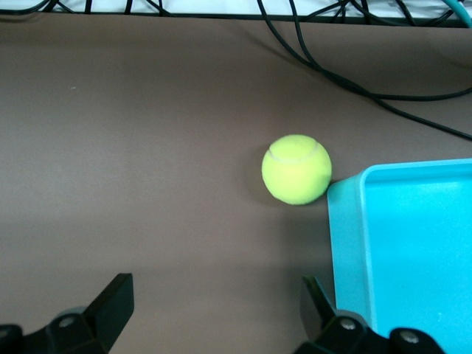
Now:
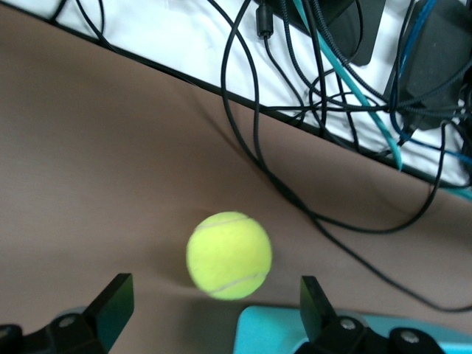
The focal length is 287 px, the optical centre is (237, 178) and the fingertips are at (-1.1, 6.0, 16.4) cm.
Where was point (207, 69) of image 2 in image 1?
[246, 3]
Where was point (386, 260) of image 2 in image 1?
[468, 121]
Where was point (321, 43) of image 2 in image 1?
out of view
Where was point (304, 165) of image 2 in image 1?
[356, 55]
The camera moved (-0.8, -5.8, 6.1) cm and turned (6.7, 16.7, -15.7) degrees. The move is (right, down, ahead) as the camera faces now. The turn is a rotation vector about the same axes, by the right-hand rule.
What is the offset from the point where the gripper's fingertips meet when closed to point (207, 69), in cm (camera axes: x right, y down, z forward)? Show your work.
Match in image 1: (246, 3)
Lens distortion: small, but the point shifts too little to triangulate reliably
Depth ≈ 28.2 cm
Right of the camera = (x − centre x) × depth ÷ focal length = (207 − 237) × 28.2 ÷ 287 = -2.9 cm
Down from the camera = (y − centre y) × depth ÷ focal length = (69 − 178) × 28.2 ÷ 287 = -10.7 cm
From the fingertips = (right, down, depth) − fingertips = (-2.9, -10.7, 28.2) − (-1.1, 6.0, 16.4) = (-1.8, -16.7, 11.8) cm
Between the fingers? no
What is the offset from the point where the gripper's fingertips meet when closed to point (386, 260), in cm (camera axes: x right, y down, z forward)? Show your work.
Match in image 1: (468, 121)
Lens distortion: small
With the camera's turn undone = (468, 121) rotated by (-6.7, -16.7, 15.7) degrees = (355, 205)
Disparity in y = 205 − 260 = -55 px
Pixels from centre = 205 − 178 = 27 px
Depth = (focal length × move down − pixels from centre × move ahead) ÷ disparity = (287 × (-5.8) − 27 × 6.1) ÷ (-55) = (-1664.6 − 164.7) ÷ (-55) = -1829.3 ÷ (-55) = 33.3 cm
Right of the camera ≈ 17.4 cm
Down from the camera ≈ 9.8 cm
From the fingertips = (right, down, depth) − fingertips = (17.4, 9.8, 33.3) − (-1.1, 6.0, 16.4) = (18.5, 3.8, 16.9) cm
Between the fingers? no
